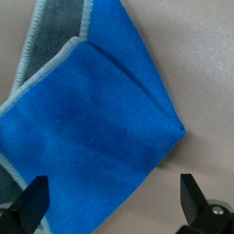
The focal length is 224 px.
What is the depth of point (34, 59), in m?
0.169
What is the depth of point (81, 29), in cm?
15.5
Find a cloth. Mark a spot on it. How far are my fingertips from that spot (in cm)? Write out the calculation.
Where the fingertips would meet: at (115, 177), depth ≈ 16.4 cm
Cloth: at (89, 130), depth ≈ 17.2 cm
Ahead = object depth - fingertip depth = 17.2 - 16.4 = 0.8 cm
Right of the fingertips ≈ -2.1 cm
Down from the fingertips ≈ -3.3 cm
Total distance = √(ahead² + right² + down²) = √(0.8² + (-2.1)² + (-3.3)²) = 4.0 cm
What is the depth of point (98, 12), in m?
0.152
